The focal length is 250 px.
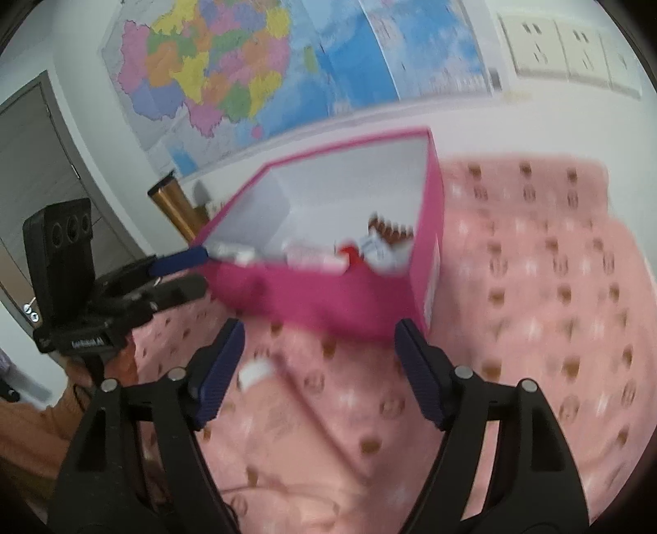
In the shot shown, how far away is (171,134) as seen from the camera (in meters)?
0.540

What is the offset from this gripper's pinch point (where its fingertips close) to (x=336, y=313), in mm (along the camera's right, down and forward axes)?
(14, 11, 83)

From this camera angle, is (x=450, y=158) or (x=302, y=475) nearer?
(x=302, y=475)

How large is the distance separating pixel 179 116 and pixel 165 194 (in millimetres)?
200

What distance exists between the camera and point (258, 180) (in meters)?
0.418

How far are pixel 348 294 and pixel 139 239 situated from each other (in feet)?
5.068

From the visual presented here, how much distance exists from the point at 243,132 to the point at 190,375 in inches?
19.38

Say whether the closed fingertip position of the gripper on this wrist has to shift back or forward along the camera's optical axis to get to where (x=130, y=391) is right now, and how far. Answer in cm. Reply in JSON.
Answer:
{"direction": "back", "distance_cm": 7.1}

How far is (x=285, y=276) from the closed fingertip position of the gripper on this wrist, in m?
0.078

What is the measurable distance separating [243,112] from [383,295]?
1.432ft

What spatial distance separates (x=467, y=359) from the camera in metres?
0.174

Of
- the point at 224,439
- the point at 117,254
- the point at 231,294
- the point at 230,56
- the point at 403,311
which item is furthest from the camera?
the point at 117,254

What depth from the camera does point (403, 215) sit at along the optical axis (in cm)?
34.2

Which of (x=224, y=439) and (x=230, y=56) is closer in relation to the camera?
(x=224, y=439)

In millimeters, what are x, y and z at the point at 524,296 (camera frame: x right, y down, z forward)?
(200, 37, 183)

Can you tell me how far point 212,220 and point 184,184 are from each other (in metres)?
0.453

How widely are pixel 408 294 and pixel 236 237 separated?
0.304 meters

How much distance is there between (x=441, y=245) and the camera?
27.0 cm

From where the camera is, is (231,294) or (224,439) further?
(231,294)

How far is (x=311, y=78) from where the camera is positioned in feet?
1.043

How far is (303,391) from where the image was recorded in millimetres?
219

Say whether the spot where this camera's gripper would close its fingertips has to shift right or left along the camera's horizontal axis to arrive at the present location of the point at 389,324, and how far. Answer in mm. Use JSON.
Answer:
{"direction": "right", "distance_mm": 55}

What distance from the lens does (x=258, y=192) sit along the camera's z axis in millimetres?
421

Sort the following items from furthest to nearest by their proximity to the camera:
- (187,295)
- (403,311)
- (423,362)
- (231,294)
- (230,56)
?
(230,56), (231,294), (403,311), (187,295), (423,362)

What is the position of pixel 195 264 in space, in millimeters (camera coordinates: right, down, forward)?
(-113, 6, 213)

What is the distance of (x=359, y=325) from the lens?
0.214 m

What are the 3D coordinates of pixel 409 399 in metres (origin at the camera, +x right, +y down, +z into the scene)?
(0.074, 0.115, 0.173)
